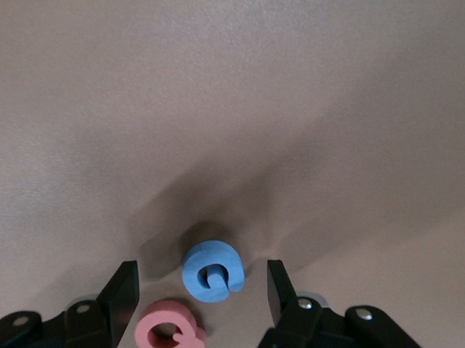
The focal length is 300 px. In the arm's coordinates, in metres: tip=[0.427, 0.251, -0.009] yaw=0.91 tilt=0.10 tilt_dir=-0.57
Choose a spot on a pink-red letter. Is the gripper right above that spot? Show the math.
Pink-red letter: pixel (170, 328)
Where the gripper would land: (202, 271)
Error right in the image ≈ -0.018 m
Error up in the image ≈ -0.033 m
Image right, in the arm's axes = (cos(yaw), sin(yaw)) = (cos(0.91), sin(0.91)) = (0.614, 0.790)
Image up, in the arm's axes = (-sin(yaw), cos(yaw)) = (-0.790, 0.614)
Move = error right × image right + error up × image up = -0.018 × (0.614, 0.790) + (-0.033) × (-0.790, 0.614) = (0.015, -0.034) m
New position = tip + move = (0.427, 0.251) + (0.015, -0.034) = (0.442, 0.217) m
Distance to move = √(0.015² + (-0.034)²) = 0.037 m
Lined up (within 0.02 m)? 0.037 ≥ 0.02, so no
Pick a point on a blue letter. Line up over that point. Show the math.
Blue letter: pixel (214, 269)
Where the gripper would land: (202, 271)
Error right in the image ≈ 0.007 m
Error up in the image ≈ 0.009 m
Image right, in the arm's axes = (cos(yaw), sin(yaw)) = (cos(0.91), sin(0.91)) = (0.614, 0.790)
Image up, in the arm's axes = (-sin(yaw), cos(yaw)) = (-0.790, 0.614)
Move = error right × image right + error up × image up = 0.007 × (0.614, 0.790) + 0.009 × (-0.790, 0.614) = (-0.003, 0.011) m
New position = tip + move = (0.427, 0.251) + (-0.003, 0.011) = (0.424, 0.262) m
Distance to move = √((-0.003)² + 0.011²) = 0.011 m
Lined up before the move (within 0.02 m)? 0.011 < 0.02, so yes
